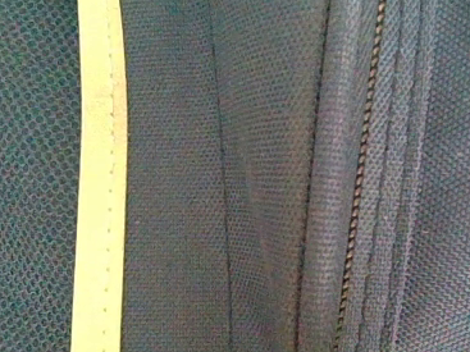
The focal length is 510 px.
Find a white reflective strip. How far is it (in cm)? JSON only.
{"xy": [103, 167], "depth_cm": 11.6}
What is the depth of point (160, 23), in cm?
11.7
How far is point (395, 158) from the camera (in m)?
0.08
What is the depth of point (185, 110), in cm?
11.5
